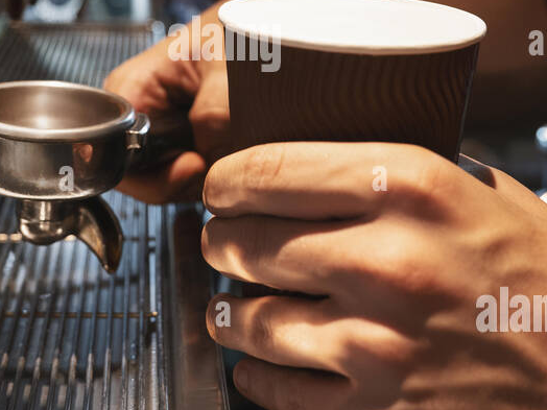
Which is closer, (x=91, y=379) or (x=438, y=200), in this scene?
(x=438, y=200)

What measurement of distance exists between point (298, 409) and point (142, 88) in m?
0.27

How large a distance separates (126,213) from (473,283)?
0.29m

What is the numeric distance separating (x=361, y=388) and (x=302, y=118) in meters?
0.10

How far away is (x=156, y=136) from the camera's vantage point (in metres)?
0.50

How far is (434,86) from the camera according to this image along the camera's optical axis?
31cm

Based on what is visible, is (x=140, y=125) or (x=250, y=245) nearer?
(x=250, y=245)

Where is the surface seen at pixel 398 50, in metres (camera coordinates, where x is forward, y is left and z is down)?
(0.29, -0.04, -0.05)

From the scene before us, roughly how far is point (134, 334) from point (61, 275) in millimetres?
69

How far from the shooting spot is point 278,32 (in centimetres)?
30

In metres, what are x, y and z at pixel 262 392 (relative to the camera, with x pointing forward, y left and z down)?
(0.37, 0.00, 0.07)

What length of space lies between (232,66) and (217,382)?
0.14 m

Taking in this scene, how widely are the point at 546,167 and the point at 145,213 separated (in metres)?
1.50

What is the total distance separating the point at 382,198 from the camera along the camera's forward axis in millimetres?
320

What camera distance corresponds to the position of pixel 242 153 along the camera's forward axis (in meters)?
0.33

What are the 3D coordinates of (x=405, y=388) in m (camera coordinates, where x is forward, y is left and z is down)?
(0.34, -0.05, 0.06)

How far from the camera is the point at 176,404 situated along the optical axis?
39 cm

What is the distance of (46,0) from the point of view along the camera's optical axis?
172 cm

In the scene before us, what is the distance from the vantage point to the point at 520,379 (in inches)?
14.0

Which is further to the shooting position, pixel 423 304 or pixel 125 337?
pixel 125 337

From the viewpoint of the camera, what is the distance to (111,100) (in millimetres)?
444
